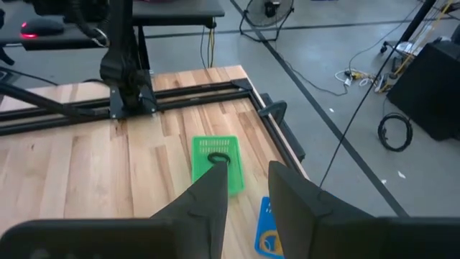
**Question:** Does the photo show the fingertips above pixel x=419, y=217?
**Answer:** yes

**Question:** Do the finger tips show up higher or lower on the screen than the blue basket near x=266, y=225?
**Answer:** higher

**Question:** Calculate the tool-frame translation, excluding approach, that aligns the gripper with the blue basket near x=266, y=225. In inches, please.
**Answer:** right: 3 inches; down: 12 inches

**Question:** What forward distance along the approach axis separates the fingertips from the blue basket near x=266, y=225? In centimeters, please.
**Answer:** 30 centimeters

